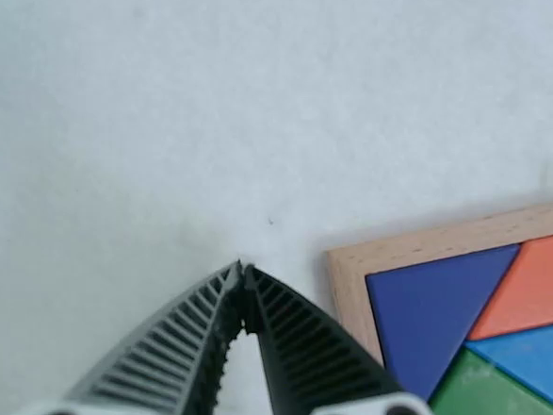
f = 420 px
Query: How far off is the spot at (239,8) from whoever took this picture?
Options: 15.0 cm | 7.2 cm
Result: 15.0 cm
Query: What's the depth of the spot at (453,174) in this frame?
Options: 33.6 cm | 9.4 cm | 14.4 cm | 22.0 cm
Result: 14.4 cm
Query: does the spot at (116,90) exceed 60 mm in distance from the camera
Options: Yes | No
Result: Yes
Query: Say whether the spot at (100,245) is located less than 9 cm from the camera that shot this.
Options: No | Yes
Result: No
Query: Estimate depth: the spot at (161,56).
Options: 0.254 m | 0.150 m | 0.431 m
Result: 0.150 m
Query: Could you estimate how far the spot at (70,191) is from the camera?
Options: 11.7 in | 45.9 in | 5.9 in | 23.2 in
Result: 5.9 in
